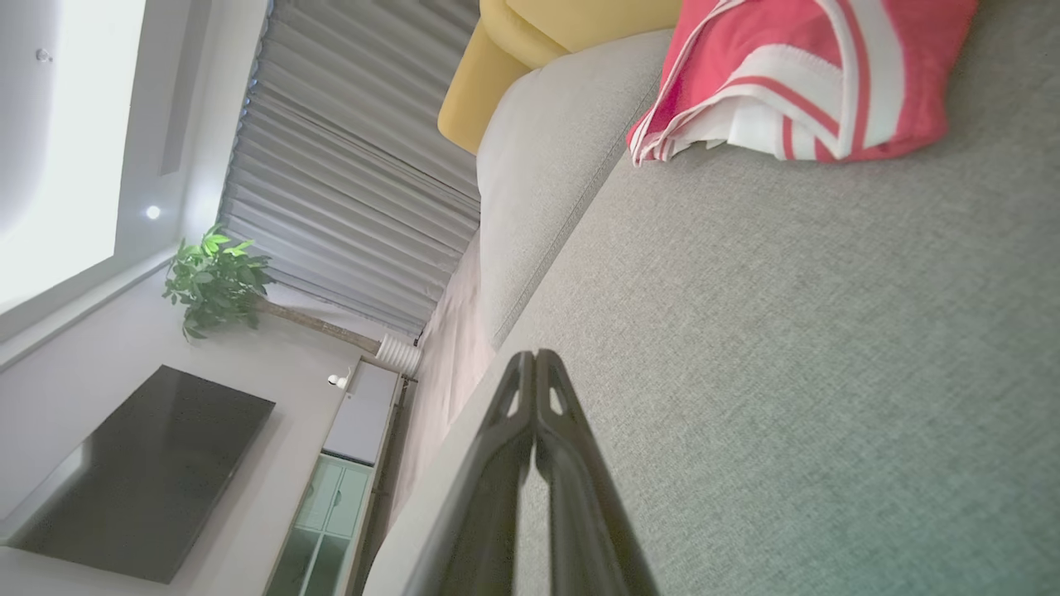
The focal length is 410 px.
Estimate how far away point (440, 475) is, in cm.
45.5
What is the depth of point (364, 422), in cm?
267.2
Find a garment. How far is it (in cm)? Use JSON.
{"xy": [794, 75], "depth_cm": 14.6}
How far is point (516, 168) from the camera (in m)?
0.919
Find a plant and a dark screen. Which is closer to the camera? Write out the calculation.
Plant: pixel (217, 281), depth ≈ 295.4 cm
Dark screen: pixel (141, 473), depth ≈ 202.5 cm
Compare the depths: 202.5 < 295.4
Closer to the camera: dark screen
